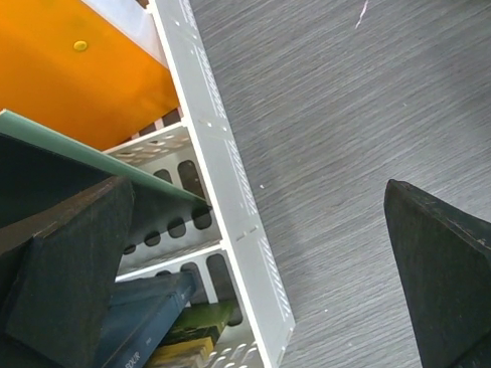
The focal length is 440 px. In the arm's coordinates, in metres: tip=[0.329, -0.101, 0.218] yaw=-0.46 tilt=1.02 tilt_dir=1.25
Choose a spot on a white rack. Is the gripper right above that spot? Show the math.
White rack: pixel (224, 238)
Spot straight below the gripper: (313, 189)
Offset right in the picture ~ -0.047 m
Offset up in the picture ~ -0.030 m
Picture right, in the arm's axes = (cos(yaw), sin(yaw)) = (cos(-0.46), sin(-0.46)) = (0.896, -0.444)
Picture up, in the arm's axes = (-sin(yaw), cos(yaw)) = (0.444, 0.896)
Move = offset right * picture right + offset up * picture up = -0.047 * (0.896, -0.444) + (-0.030) * (0.444, 0.896) = (-0.055, -0.006) m
Target = tip + move = (0.329, -0.101) + (-0.055, -0.006) = (0.274, -0.107) m
Distance to move = sqrt((-0.055)**2 + (-0.006)**2) = 0.055 m
Lined up (within 0.02 m)? 0.055 >= 0.02, so no
